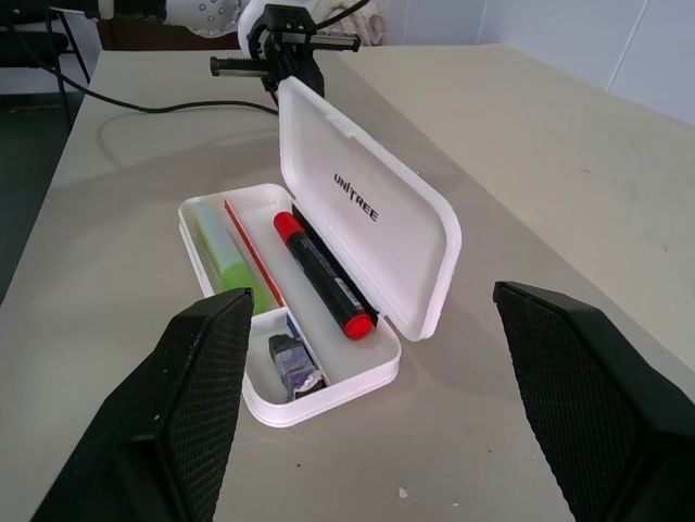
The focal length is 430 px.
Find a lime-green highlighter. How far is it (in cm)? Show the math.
Pixel: (232, 271)
Opposite edges: (214, 267), (238, 252)
Apparent size = sqrt((238 - 214)^2 + (267 - 252)^2) = 28 px
Real size: about 2.0 cm
Distance = focal length * real size / apparent size = 430 * 2.0 / 28 = 30.7 cm
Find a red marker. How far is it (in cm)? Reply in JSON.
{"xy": [349, 312], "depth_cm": 26.3}
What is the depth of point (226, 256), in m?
0.292
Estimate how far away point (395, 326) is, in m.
0.275
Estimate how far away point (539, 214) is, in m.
0.402
